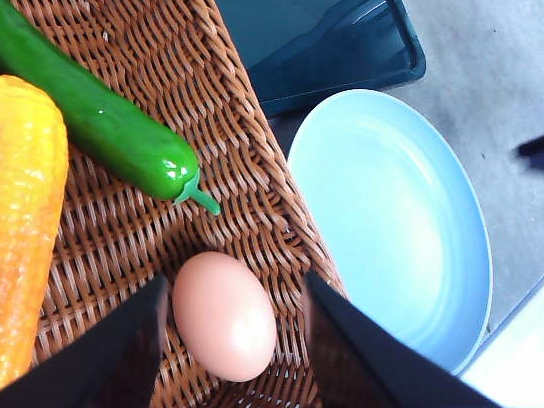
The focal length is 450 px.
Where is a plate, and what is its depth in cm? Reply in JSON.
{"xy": [386, 189], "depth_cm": 35.4}
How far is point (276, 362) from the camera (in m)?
0.232
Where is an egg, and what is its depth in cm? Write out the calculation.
Position in the image: (222, 307)
Opposite edges: (194, 256), (254, 376)
Apparent size = √((254 − 194)² + (376 − 256)²) = 134 px
True size ≈ 6.0 cm
Distance from the camera = focal length × true size ÷ apparent size = 450 × 6.0 ÷ 134 = 20.1 cm
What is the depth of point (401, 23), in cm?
42.8
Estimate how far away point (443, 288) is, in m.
0.355
